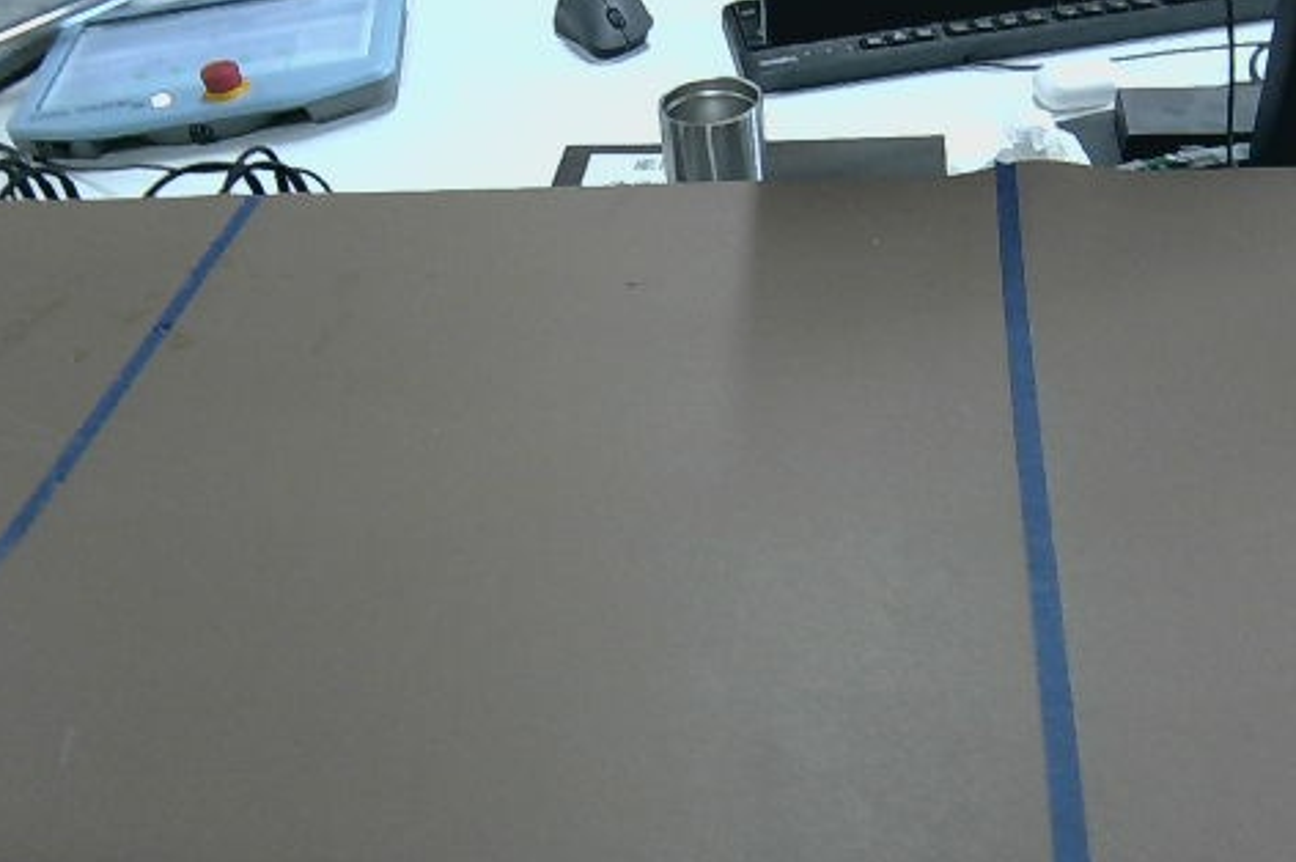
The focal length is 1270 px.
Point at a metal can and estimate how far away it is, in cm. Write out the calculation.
Location: (712, 124)
Edge pixels: (660, 130), (761, 130)
Size in pixels = 761 − 660 = 101 px
Physical size ≈ 5.4 cm
Depth = focal length × physical size / size in pixels = 1270 × 5.4 / 101 = 67.9 cm
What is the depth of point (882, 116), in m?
0.885
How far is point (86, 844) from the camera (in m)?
0.390
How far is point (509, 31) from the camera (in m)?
1.015
